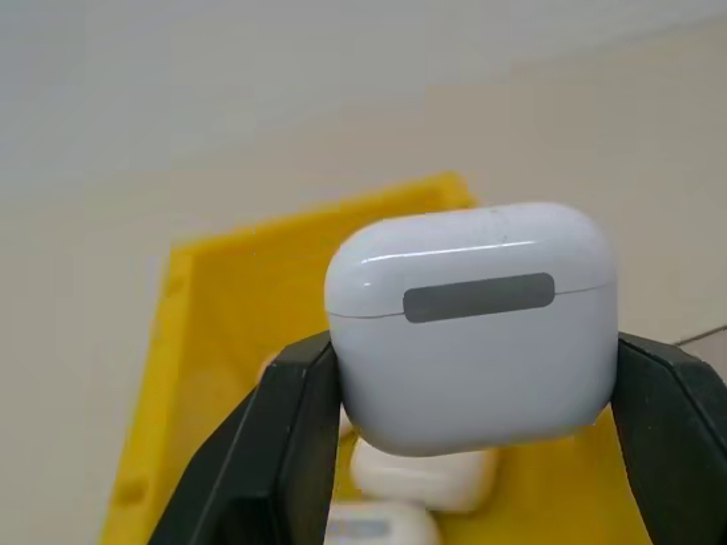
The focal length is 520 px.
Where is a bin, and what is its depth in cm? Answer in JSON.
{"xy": [226, 306], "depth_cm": 19.7}
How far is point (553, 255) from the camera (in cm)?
8.5
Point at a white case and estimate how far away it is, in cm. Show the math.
Location: (473, 326)
Opposite edges: (334, 348), (617, 308)
Size in the image = √((617 − 334)² + (348 − 308)²) = 286 px
Real size ≈ 4.9 cm
Depth = focal length × real size ÷ size in the image = 520 × 4.9 ÷ 286 = 8.9 cm
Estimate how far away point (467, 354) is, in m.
0.088
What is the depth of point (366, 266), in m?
0.085
